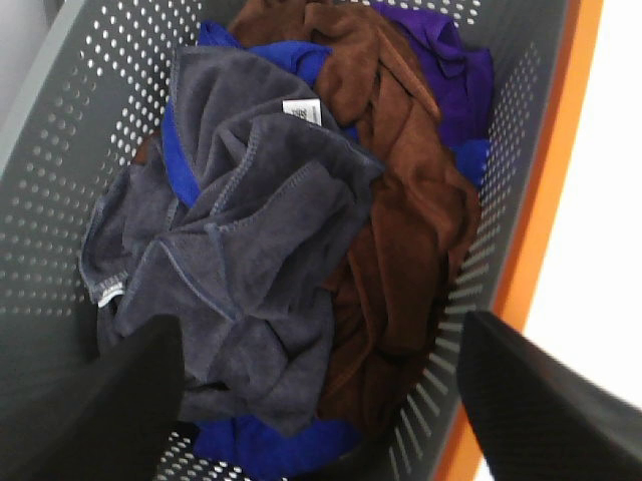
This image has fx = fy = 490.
Report the distance the cloth located at (x=244, y=260) lies ahead of the fingertips along the gripper's heading.
14.8 centimetres

Measure the gap from the fingertips to the grey perforated basket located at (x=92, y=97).
26.6 centimetres

Based on this wrist cam shot, is the cloth located at (x=244, y=260) left of where the TCP is now? (yes/no)
yes

